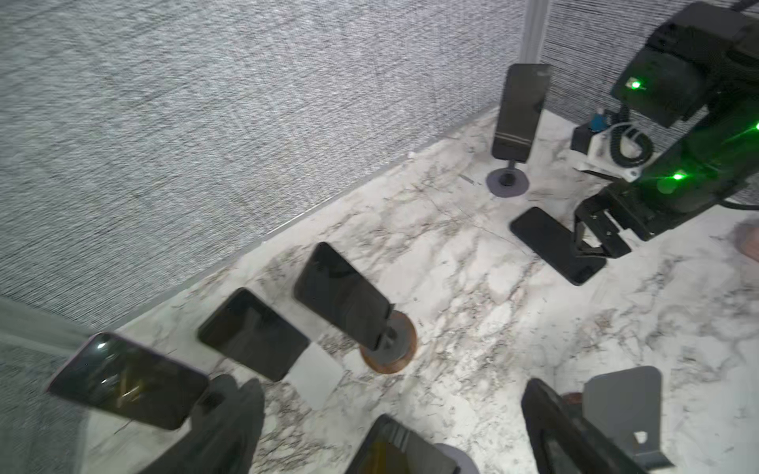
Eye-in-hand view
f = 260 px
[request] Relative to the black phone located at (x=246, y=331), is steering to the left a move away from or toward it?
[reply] Toward
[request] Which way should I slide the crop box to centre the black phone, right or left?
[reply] Left
